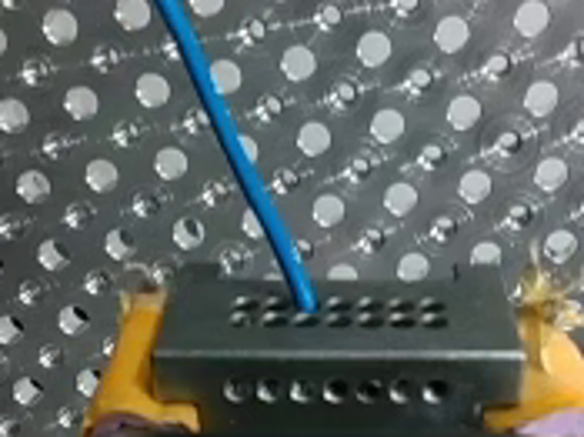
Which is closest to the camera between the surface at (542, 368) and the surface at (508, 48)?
surface at (542, 368)
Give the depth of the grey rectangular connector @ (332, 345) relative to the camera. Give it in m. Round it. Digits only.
0.12
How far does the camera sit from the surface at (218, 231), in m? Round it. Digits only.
0.28
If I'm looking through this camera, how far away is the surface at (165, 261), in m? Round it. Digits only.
0.28
